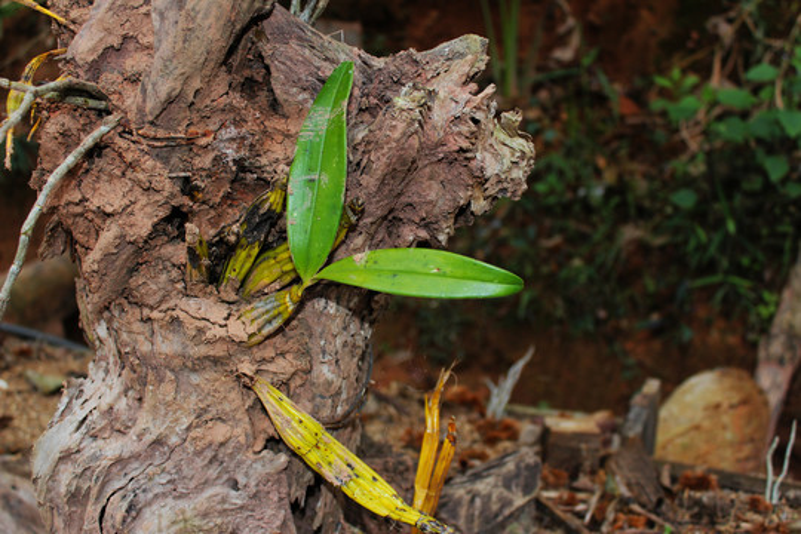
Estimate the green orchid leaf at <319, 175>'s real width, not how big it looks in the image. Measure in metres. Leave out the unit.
0.039
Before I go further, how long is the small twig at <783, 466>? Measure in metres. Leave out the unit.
0.082
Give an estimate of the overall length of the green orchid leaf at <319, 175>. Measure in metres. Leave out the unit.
0.153
